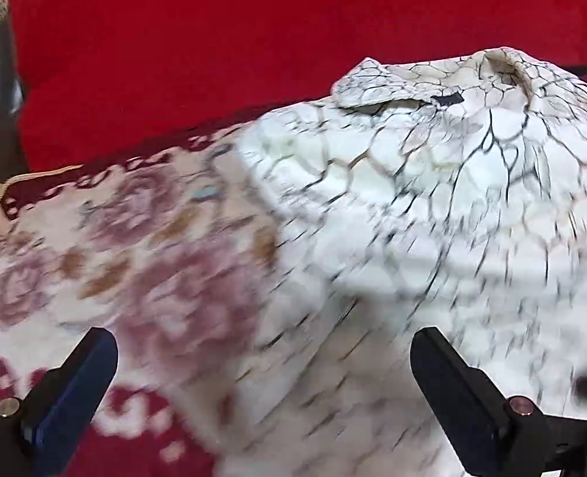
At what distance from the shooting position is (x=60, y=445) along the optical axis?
2.37 inches

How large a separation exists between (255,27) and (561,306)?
0.511 m

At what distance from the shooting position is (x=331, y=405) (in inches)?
7.05

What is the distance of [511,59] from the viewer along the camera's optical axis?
0.264 meters

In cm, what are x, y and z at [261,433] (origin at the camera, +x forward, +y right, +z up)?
(17.4, -1.5, -10.6)

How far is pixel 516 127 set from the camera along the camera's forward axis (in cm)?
20.8

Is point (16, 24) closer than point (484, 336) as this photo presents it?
No

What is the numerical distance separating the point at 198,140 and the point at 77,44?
1.238ft

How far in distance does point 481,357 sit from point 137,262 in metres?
0.291

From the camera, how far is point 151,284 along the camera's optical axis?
0.287 m

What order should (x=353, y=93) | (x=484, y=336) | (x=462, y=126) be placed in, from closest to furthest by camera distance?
(x=484, y=336) → (x=462, y=126) → (x=353, y=93)

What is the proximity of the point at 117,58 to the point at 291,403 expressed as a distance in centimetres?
59.5

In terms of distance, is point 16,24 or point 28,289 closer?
point 28,289

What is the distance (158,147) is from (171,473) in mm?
408

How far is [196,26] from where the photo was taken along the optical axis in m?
0.476

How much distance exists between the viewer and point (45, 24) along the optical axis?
1.653ft

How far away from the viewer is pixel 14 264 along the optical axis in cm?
38.2

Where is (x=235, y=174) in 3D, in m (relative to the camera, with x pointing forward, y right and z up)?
(0.352, -0.058, 0.064)

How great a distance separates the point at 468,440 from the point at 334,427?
113mm

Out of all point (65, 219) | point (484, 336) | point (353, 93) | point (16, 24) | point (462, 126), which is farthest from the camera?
point (16, 24)

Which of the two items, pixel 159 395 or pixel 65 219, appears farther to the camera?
pixel 65 219

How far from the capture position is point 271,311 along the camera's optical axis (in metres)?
0.226

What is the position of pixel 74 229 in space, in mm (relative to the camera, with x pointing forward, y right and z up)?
(389, -274, 9)
